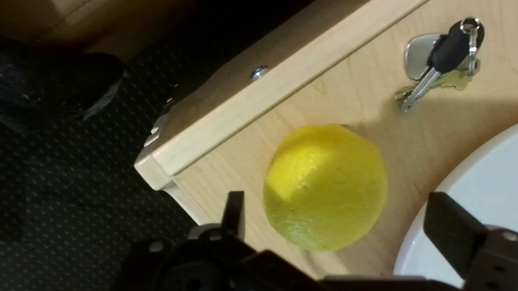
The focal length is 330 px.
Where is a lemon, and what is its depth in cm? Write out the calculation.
Position in the image: (326, 179)
Edges: (296, 245), (352, 133)
Size in the image = √((352 - 296)² + (245 - 133)²) = 125 px
Actual size ≈ 6.8 cm
Depth = focal length × actual size / size in the image = 330 × 6.8 / 125 = 18.0 cm
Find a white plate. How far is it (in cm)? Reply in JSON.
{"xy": [505, 184], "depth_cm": 24.5}
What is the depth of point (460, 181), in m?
0.232
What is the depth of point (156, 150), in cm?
20.1
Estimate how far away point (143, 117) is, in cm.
93.8
